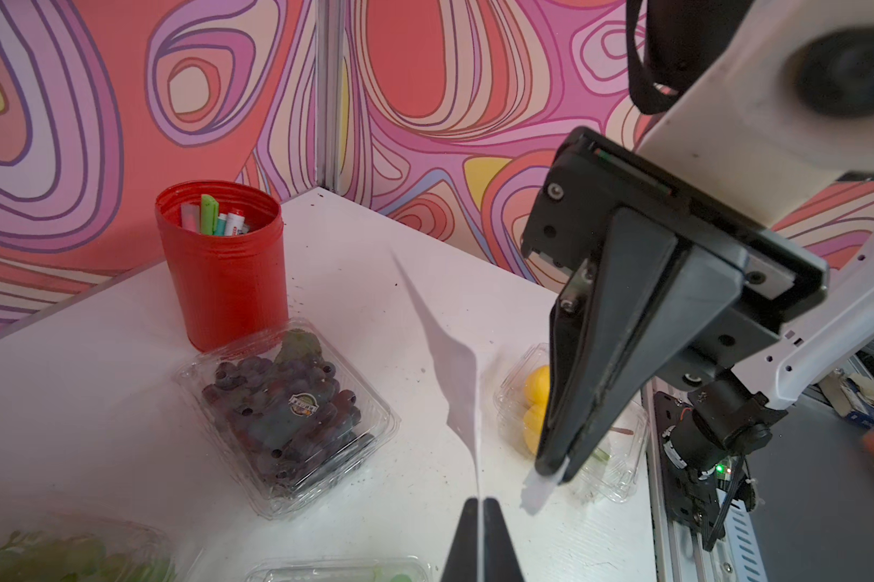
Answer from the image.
- the small round sticker at (302, 401) left or right of hand: left
- lateral correction for the red pen cup at (227, 272): left
